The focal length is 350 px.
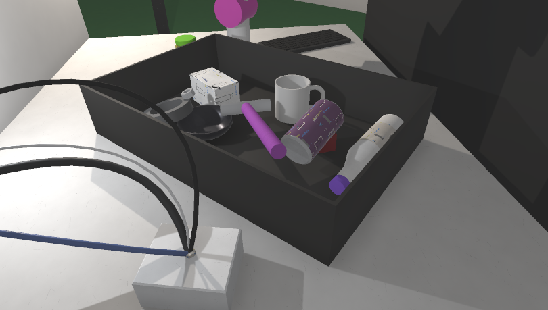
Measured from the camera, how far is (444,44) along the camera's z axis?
0.916 m

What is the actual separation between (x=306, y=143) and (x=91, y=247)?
0.353m

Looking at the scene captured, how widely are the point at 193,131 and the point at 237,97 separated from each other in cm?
13.9

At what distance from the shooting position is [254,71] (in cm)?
95.4

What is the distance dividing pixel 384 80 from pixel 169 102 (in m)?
0.478

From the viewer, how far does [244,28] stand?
1033mm

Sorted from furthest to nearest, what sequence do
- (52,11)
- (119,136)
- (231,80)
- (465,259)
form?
1. (52,11)
2. (231,80)
3. (119,136)
4. (465,259)

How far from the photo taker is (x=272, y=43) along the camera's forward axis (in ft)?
3.958

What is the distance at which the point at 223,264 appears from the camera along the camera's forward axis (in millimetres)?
445

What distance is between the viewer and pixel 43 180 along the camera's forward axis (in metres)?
0.665

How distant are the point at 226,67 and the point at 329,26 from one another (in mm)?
588

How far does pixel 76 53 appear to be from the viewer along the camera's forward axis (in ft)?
3.989

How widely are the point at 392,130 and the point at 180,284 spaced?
0.471 metres

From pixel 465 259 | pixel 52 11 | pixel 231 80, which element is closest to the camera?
pixel 465 259

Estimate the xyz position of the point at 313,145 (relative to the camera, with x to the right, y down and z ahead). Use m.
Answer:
(0.068, -0.016, 0.608)

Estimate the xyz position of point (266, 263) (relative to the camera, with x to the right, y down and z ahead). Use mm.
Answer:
(-10, 156, 508)

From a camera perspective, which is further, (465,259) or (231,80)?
(231,80)

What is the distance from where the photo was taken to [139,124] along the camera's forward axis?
2.117 ft

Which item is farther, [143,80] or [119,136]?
[143,80]

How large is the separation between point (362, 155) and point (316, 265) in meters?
0.216

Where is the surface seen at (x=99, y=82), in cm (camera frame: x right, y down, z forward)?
(-19.9, -8.2, 40.0)

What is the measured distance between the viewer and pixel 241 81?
999 mm
